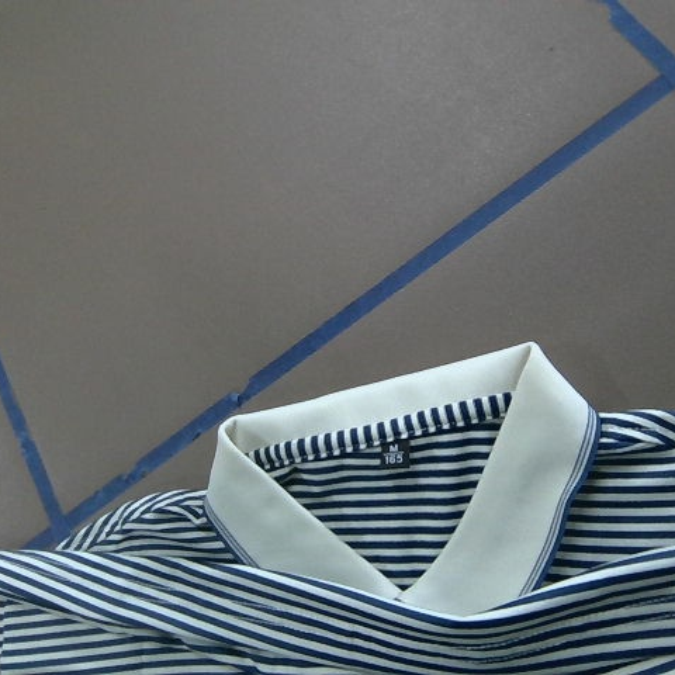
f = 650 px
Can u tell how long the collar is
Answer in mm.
roughly 162 mm

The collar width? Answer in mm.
roughly 99 mm

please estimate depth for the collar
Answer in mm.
roughly 256 mm

